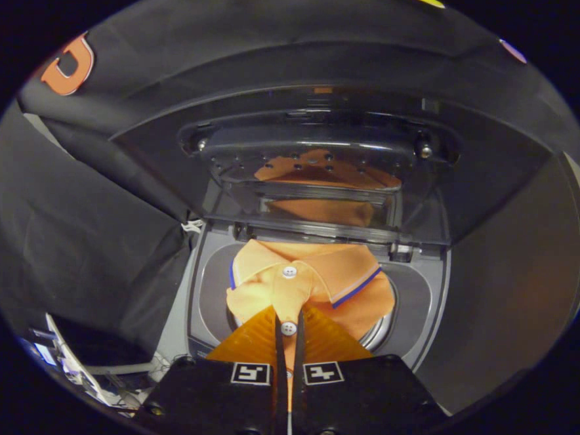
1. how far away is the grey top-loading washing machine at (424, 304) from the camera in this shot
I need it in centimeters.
Approximately 20.4 centimeters
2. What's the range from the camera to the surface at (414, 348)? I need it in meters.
Approximately 0.183 meters
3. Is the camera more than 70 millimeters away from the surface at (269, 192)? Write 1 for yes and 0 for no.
1
